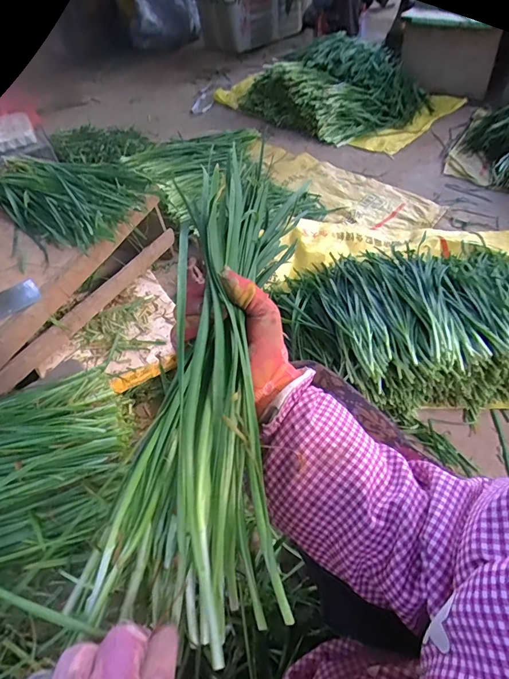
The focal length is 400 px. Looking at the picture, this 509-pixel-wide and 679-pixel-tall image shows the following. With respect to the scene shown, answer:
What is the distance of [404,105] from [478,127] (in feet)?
1.013

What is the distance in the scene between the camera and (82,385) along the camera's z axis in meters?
0.571

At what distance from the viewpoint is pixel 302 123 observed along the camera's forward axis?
4.730 ft

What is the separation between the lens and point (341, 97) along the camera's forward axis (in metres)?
1.345

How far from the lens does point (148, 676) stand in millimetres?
198

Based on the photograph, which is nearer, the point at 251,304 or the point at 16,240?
the point at 251,304

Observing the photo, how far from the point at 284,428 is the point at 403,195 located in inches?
45.42

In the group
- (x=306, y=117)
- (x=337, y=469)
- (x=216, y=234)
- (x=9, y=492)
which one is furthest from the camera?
(x=306, y=117)

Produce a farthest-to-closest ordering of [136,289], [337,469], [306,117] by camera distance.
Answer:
[306,117], [136,289], [337,469]

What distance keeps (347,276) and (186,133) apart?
3.597 ft

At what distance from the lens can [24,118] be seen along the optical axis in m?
1.358

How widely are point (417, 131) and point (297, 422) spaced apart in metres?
1.445

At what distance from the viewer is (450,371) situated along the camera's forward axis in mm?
699

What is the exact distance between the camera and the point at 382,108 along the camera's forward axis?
4.550 ft

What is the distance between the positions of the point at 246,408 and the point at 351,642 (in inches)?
9.77

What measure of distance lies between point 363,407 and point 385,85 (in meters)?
1.407

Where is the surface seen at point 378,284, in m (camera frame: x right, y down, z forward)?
(0.267, -0.119, 0.852)

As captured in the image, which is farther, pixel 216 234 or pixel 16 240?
pixel 16 240

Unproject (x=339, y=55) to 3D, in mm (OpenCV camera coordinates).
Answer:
(290, -969, 1352)

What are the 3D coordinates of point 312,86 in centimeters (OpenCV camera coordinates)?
(19.6, -86.0, 135.0)

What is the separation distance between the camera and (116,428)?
0.497 meters

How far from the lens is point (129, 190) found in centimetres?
88.8

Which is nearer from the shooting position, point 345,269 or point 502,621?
point 502,621
